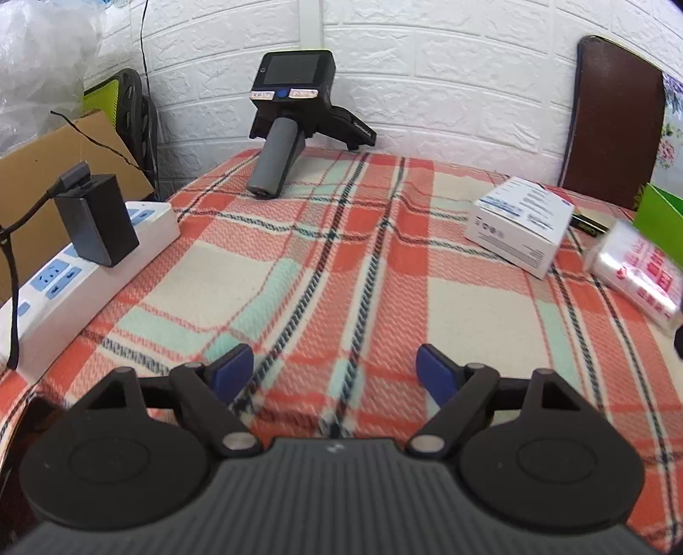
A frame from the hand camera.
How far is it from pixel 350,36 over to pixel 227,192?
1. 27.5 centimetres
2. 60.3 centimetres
1. 27.5 centimetres
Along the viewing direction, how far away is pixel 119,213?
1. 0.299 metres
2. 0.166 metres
2. 0.166 metres
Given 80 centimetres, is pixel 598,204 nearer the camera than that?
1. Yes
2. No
1. Yes
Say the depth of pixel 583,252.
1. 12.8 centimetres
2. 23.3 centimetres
2. 23.3 centimetres
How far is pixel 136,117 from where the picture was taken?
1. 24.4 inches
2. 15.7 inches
2. 15.7 inches
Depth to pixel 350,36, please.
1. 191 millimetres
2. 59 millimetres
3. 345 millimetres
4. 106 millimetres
3. 345 millimetres
